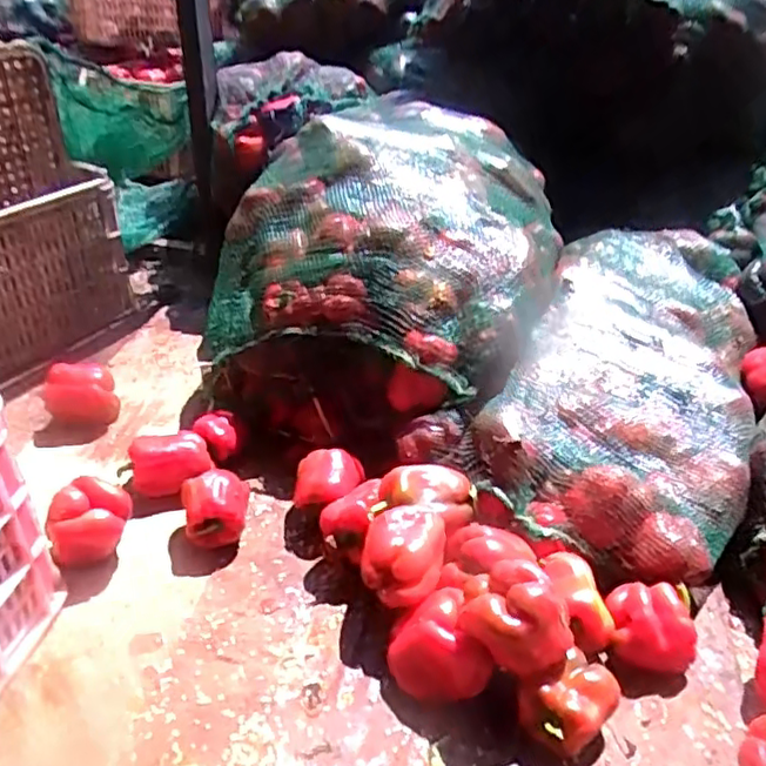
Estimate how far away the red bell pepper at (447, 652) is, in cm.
78.5
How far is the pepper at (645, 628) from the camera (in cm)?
83.5
